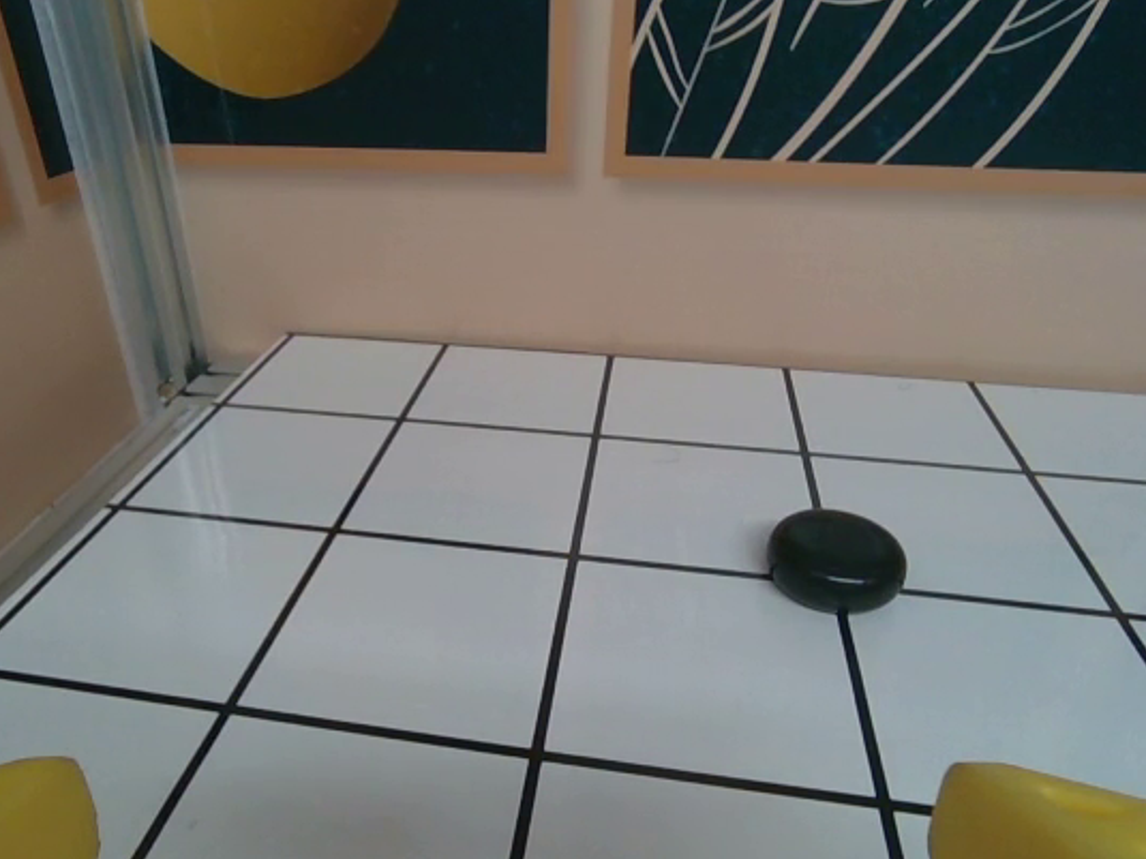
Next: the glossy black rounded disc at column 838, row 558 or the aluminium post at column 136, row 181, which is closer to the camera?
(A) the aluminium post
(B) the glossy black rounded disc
(B)
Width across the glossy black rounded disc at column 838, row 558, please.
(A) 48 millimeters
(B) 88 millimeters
(A)
